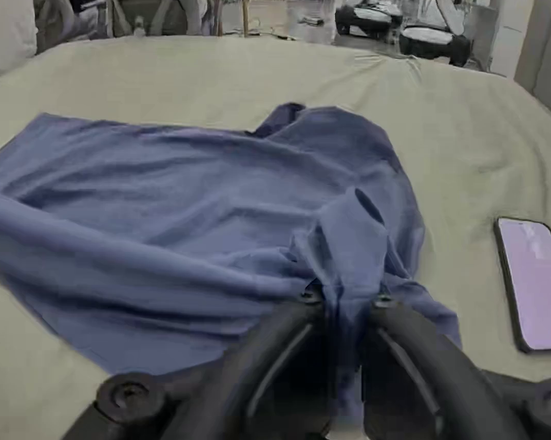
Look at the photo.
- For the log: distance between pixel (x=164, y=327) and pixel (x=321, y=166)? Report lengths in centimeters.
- It comes to 22.8 centimeters.
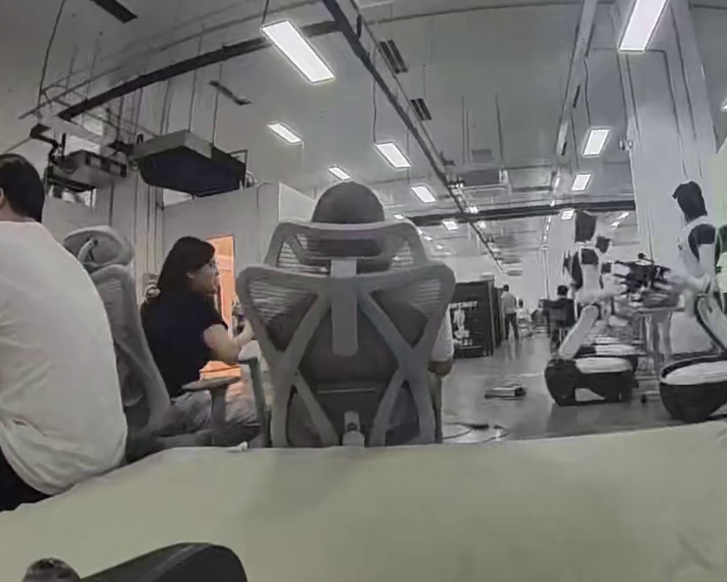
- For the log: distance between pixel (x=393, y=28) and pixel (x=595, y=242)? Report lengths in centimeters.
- It comes to 455.1 centimeters.
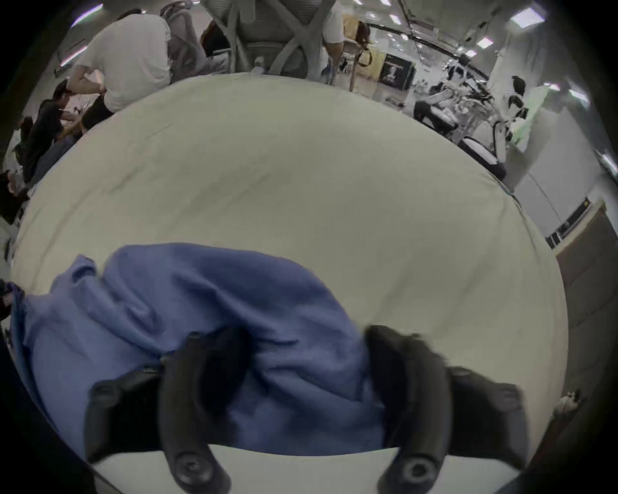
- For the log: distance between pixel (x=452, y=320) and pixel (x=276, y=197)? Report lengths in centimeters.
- It comes to 16.7 centimeters.
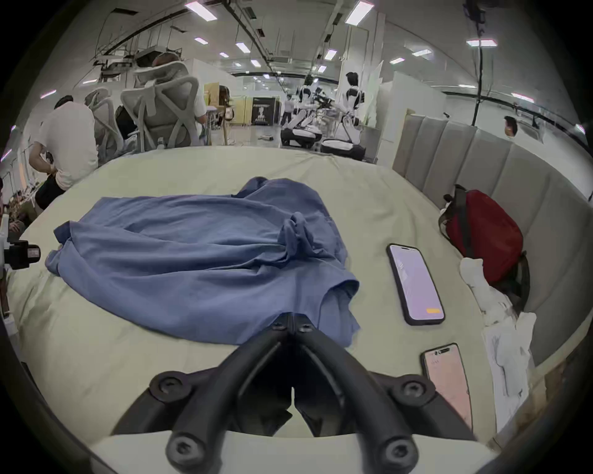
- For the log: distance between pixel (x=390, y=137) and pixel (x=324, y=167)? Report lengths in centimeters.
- It comes to 251.5 centimeters.
